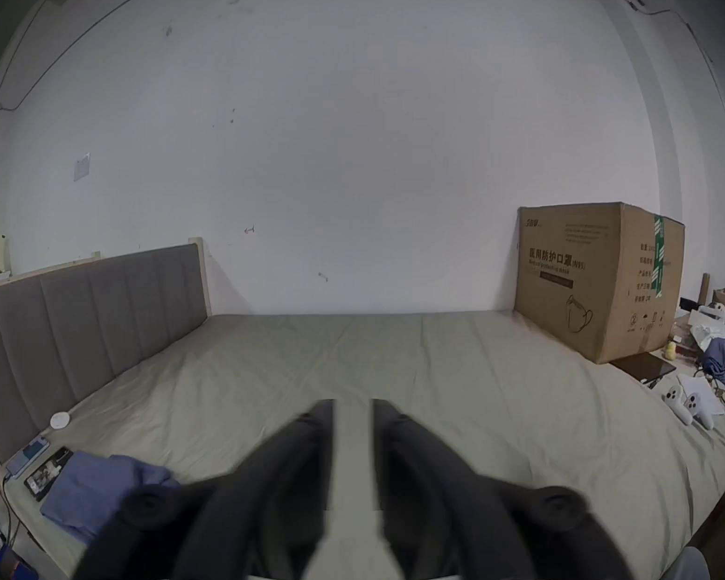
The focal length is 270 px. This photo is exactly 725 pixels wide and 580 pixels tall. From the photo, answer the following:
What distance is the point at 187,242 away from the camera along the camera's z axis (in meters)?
1.125

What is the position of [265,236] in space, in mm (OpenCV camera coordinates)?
(-434, -239, 1125)

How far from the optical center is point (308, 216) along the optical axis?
1.103 meters

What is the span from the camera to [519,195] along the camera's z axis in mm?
1051

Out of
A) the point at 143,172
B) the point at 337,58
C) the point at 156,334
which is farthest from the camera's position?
the point at 143,172

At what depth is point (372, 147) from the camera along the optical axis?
3.368ft

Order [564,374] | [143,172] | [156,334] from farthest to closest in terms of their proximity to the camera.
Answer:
[143,172] > [156,334] > [564,374]

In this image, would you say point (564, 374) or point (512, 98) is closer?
point (564, 374)

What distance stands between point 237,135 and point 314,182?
1.512ft

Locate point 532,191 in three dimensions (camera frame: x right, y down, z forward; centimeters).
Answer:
(81.1, -46.4, 104.1)

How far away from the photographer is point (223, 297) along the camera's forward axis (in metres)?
1.190

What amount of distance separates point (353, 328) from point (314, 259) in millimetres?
361

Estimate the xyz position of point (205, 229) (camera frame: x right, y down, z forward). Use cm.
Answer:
(-75.3, -29.1, 111.4)

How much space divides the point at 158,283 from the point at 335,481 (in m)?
0.899

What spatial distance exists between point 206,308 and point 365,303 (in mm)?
771

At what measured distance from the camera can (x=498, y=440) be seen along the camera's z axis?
0.401 m

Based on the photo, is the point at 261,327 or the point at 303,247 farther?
the point at 303,247

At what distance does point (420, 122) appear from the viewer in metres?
0.990

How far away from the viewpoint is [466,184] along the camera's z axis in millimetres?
1052

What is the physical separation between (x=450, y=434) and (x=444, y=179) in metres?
0.987

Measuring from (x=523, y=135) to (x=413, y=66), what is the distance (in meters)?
0.605

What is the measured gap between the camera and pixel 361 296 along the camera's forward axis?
1.180m
